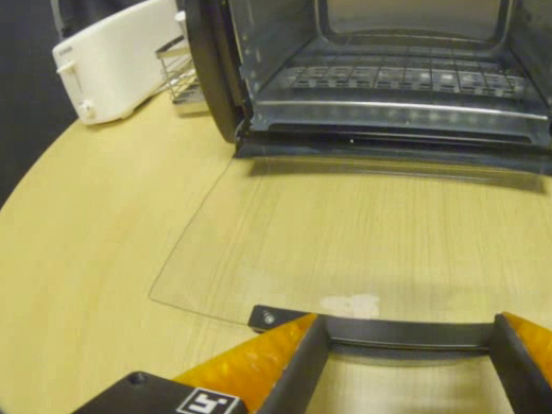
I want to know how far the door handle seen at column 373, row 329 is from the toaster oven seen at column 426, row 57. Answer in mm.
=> Best guess: 349 mm.
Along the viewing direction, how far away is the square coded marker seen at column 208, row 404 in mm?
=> Approximately 79 mm.
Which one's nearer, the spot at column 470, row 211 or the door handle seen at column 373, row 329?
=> The door handle seen at column 373, row 329, by the look of it.
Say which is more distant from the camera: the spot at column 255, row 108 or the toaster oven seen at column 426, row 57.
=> It's the toaster oven seen at column 426, row 57.
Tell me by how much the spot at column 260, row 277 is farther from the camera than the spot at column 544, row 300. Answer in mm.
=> Around 78 mm, I think.
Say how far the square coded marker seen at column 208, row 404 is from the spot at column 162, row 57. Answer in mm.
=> It's about 405 mm.
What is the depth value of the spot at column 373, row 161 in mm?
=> 280 mm.
